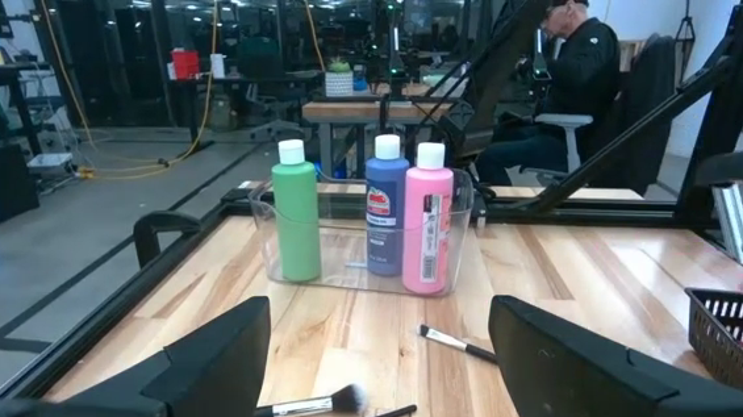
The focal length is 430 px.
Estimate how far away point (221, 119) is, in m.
4.816
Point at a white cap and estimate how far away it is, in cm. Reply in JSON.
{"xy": [291, 146], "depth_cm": 46.2}
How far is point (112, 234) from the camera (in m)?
2.659
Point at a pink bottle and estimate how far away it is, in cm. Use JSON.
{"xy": [429, 188], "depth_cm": 42.2}
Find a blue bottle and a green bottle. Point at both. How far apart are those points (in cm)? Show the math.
Blue bottle: at (388, 166), depth ≈ 45.0 cm
Green bottle: at (295, 171), depth ≈ 46.1 cm
Difference in the image plane ≈ 10.0 cm
Depth difference = 46.1 − 45.0 = 1.1 cm
Straight-line distance = √(difference in the image plane² + depth difference²) = √(10.0² + 1.1²) = 10.1 cm
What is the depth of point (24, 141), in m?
3.565
